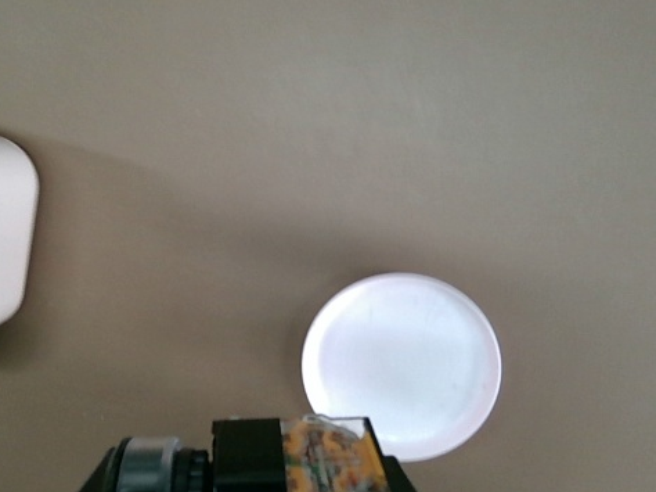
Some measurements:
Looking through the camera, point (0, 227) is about 18.1 inches away.
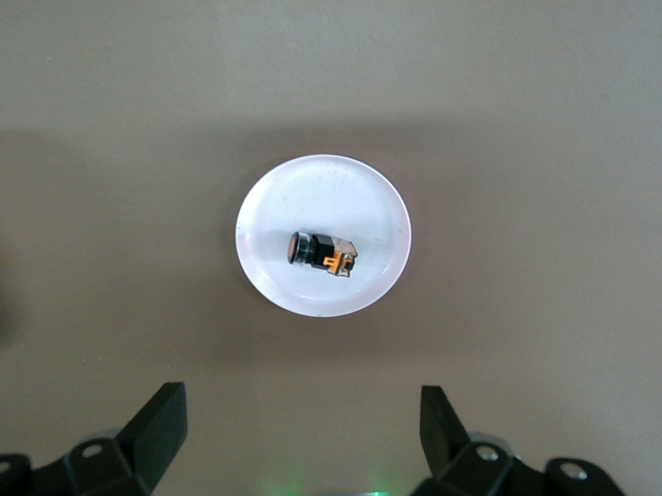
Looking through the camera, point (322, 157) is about 15.5 inches away.
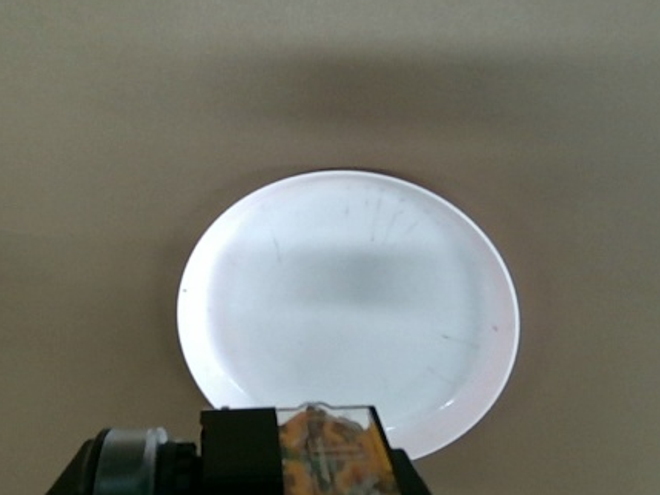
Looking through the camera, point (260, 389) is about 14.1 inches away.
